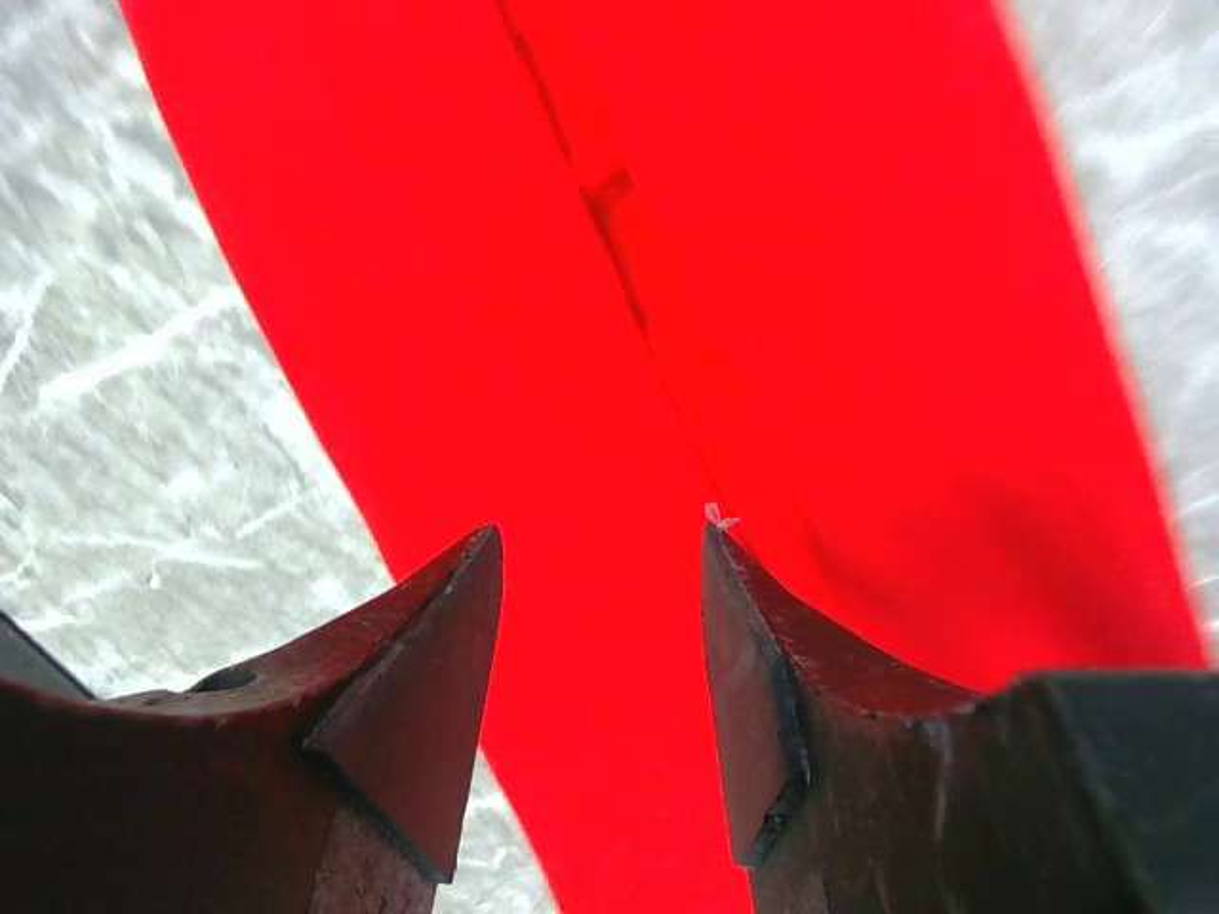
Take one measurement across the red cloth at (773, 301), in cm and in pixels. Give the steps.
True span ≈ 24.1 cm
Endpoints: (353, 492), (1054, 174)
Span in the image = √((1054 - 353)² + (492 - 174)²) = 770 px
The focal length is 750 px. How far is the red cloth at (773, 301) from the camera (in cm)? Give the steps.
Depth = focal length · true span / span in the image = 750 · 24.1 / 770 = 23.5 cm
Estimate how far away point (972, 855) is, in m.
0.040
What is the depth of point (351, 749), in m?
0.071
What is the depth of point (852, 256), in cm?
20.5
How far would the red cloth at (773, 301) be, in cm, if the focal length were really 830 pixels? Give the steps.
Depth = focal length · true span / span in the image = 830 · 24.1 / 770 = 26.0 cm
